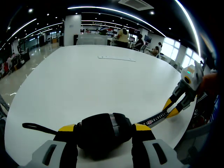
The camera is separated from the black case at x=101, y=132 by 2.8 inches.
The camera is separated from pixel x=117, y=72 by 13.6 inches.
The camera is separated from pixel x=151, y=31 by 158.4 inches.
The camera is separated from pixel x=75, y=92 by 8.4 inches.
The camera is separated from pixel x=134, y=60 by 21.8 inches.
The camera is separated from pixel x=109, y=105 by 7.8 inches.
